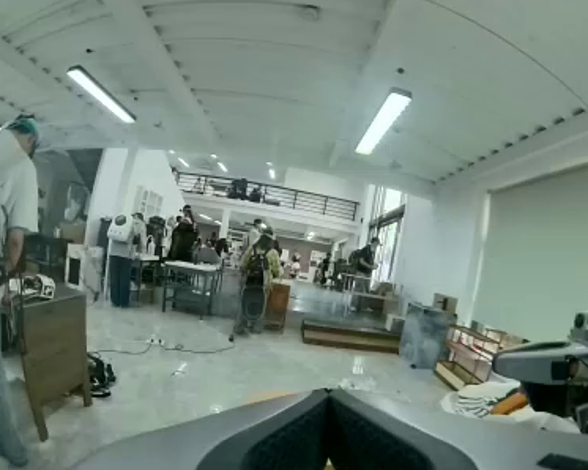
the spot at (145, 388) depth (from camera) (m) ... 1.5
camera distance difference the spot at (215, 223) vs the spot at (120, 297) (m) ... 2.4
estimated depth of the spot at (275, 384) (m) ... 1.9
